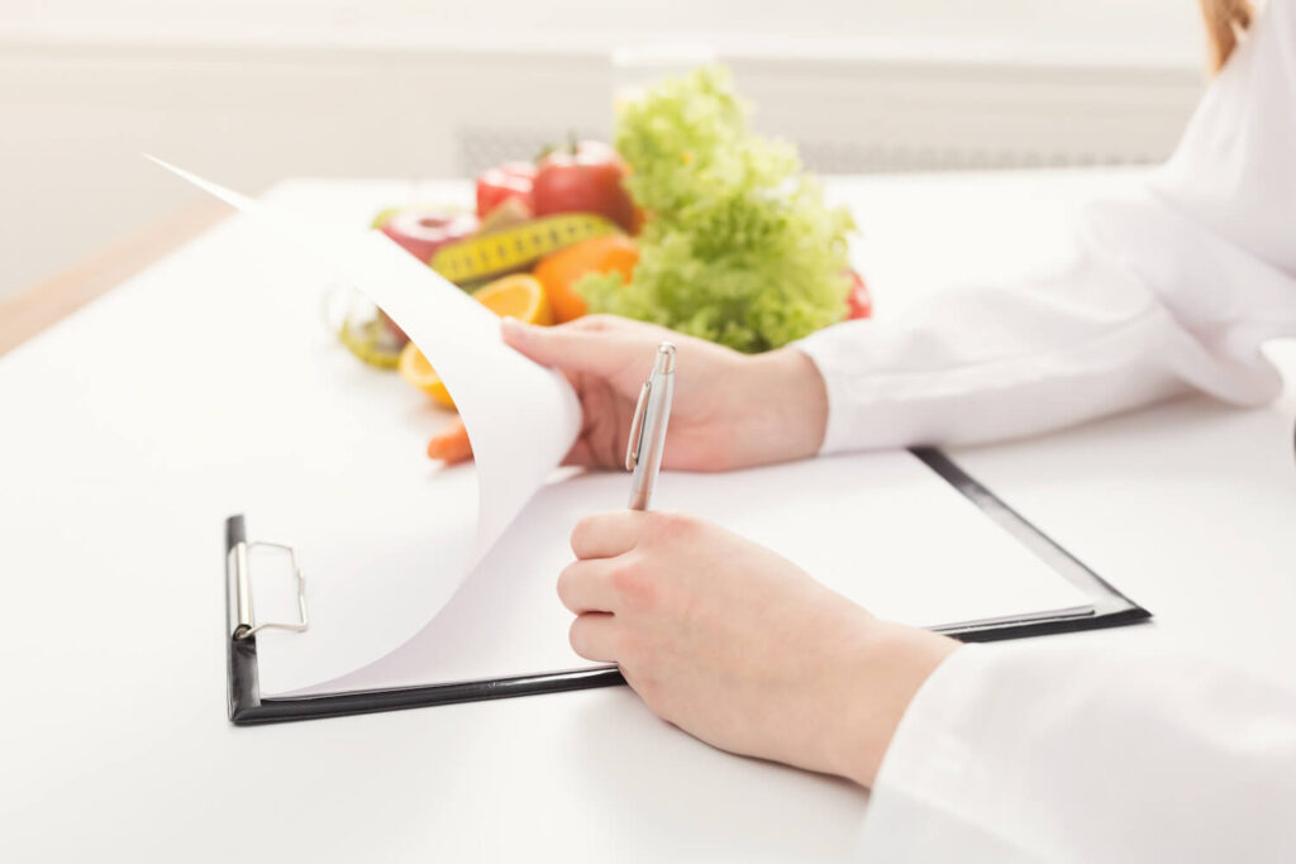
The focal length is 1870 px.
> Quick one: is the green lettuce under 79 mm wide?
No
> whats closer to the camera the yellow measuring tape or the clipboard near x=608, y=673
The clipboard
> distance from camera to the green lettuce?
882 mm
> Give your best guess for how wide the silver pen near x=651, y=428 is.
12 mm
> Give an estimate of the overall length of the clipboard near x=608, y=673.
320 mm
